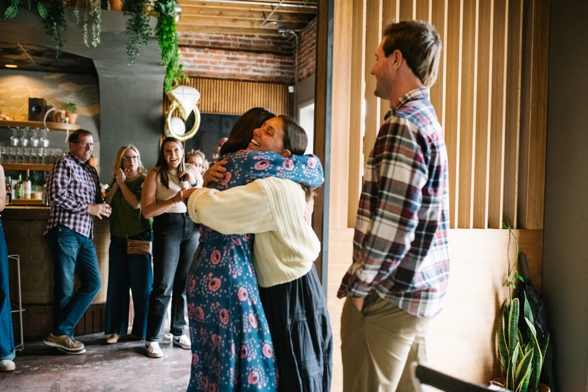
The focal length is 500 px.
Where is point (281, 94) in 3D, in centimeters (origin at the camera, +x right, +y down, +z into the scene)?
(-23, -180, 887)

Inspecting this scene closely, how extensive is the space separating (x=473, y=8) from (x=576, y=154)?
111cm

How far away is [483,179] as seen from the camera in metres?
3.18

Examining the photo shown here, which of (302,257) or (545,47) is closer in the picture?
(302,257)

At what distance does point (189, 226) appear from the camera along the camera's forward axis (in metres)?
3.98

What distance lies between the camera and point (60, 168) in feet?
12.8

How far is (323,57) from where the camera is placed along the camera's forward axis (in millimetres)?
2818

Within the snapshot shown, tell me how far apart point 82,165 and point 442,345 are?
305 cm

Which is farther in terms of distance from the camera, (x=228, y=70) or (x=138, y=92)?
(x=228, y=70)

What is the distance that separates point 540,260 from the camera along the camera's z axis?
326 cm

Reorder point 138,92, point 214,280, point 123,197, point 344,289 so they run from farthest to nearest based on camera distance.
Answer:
point 138,92, point 123,197, point 214,280, point 344,289

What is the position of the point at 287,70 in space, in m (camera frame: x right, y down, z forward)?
(-0.11, -2.24, 8.91)

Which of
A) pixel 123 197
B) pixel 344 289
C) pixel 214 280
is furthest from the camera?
pixel 123 197

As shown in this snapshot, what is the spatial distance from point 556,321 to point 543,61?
1660 millimetres

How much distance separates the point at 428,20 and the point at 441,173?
6.18ft

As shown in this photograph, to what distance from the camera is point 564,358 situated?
3033 mm

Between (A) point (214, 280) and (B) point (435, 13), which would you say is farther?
(B) point (435, 13)

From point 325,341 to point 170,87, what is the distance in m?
6.41

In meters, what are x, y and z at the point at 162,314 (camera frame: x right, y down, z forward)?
(-1.03, 0.93, 3.91)

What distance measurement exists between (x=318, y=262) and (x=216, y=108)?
6294 millimetres

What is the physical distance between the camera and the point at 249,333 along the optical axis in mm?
1823

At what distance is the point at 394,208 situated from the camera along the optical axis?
138 cm

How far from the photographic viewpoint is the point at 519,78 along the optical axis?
323 cm
